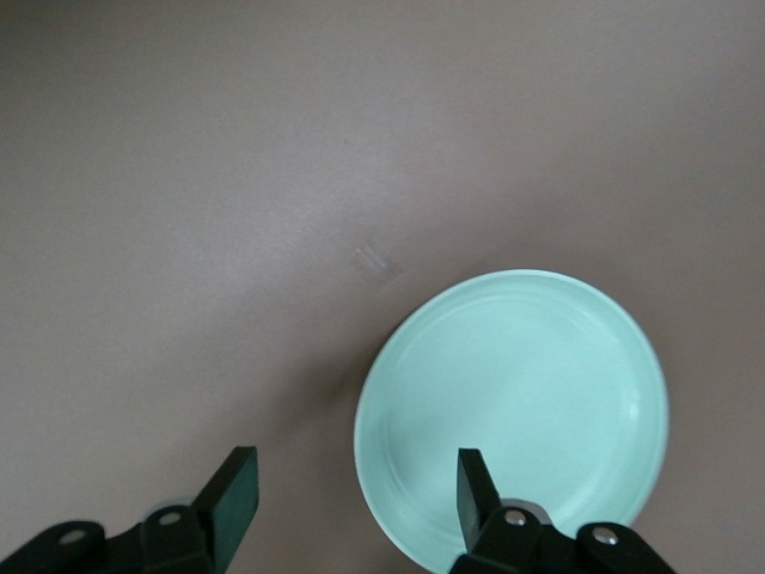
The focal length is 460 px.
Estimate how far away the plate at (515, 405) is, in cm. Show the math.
Actual span ~ 19.7 cm
Edge pixels: (353, 453), (661, 372)
Span in the image = sqrt((661 - 353)**2 + (453 - 372)**2) = 318 px
Distance from the camera = focal length * actual span / span in the image = 460 * 19.7 / 318 = 28.5 cm
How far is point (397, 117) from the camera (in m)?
0.281
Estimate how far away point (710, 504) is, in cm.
32.8
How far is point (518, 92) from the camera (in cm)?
28.9
